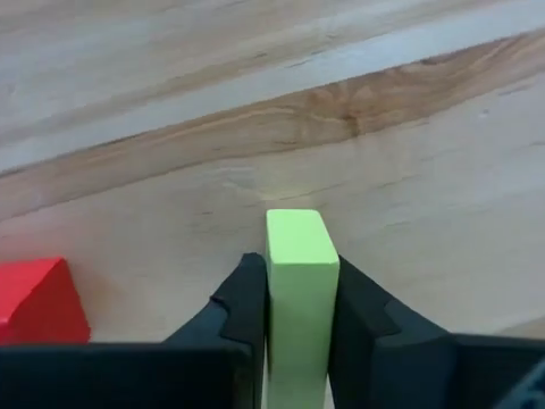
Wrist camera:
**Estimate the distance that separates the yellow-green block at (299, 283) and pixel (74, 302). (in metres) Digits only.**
0.07

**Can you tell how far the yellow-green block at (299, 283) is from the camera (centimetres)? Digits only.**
8

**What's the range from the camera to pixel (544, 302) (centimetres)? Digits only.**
13

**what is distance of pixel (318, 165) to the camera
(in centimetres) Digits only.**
10

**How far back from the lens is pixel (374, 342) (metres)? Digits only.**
0.06

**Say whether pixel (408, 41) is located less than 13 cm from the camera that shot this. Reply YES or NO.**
YES

